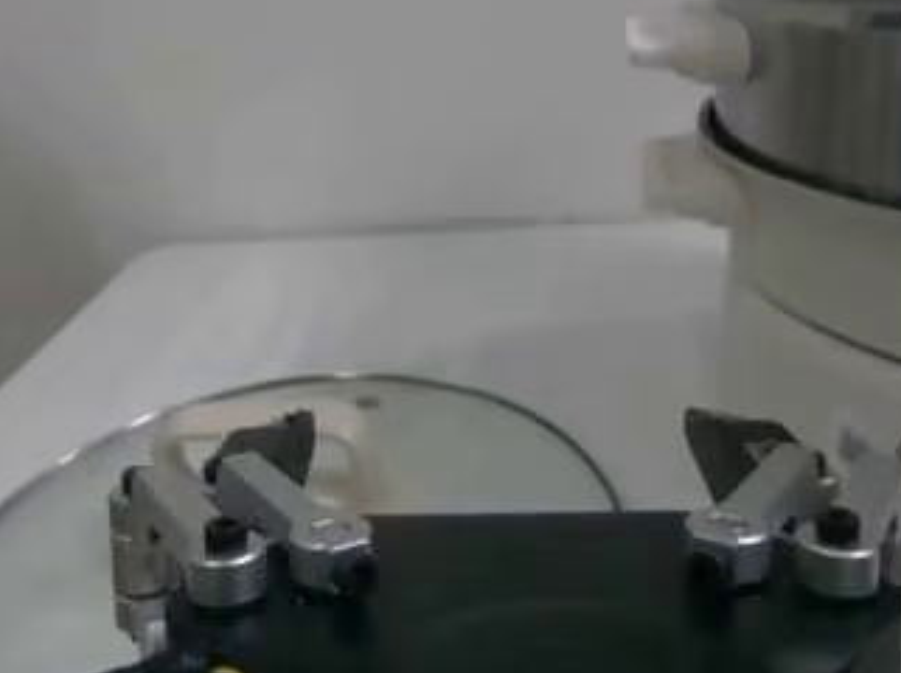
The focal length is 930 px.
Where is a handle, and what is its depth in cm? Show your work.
Position in the image: (686, 37)
Endpoints: (627, 43), (750, 43)
Span in the image = 750 - 627 = 123 px
Actual span ≈ 4.6 cm
Distance from the camera = focal length × actual span / span in the image = 930 × 4.6 / 123 = 34.8 cm
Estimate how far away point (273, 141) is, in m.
0.724
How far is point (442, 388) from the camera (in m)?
0.495
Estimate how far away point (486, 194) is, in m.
0.727
